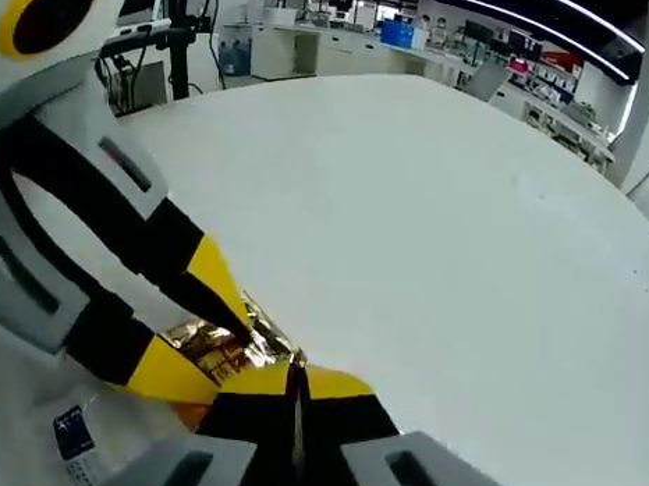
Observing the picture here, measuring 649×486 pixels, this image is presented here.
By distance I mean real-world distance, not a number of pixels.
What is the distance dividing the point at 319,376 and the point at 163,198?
0.087 m

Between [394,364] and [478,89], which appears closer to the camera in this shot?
[394,364]

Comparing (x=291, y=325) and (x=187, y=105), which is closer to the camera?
(x=291, y=325)

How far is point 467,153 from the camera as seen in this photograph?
34.5cm

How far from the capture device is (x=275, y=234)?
0.185 metres

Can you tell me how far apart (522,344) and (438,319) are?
0.210 feet

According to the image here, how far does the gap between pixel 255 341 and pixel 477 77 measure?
6.871 ft

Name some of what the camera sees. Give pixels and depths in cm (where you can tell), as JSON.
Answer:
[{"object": "dark label", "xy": [73, 432]}, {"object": "packet", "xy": [212, 336], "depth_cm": 12.6}]

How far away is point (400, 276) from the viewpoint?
17.3 centimetres

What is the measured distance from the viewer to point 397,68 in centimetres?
219.7

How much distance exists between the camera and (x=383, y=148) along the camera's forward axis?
1.011 feet

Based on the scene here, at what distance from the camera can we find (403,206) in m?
0.227

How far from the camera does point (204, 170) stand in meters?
0.230

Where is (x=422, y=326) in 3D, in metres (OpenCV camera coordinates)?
(0.053, 0.045, 0.148)

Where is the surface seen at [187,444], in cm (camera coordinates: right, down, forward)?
(-3.0, 4.7, 5.0)

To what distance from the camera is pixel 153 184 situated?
0.096 m

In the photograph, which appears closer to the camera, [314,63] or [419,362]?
[419,362]
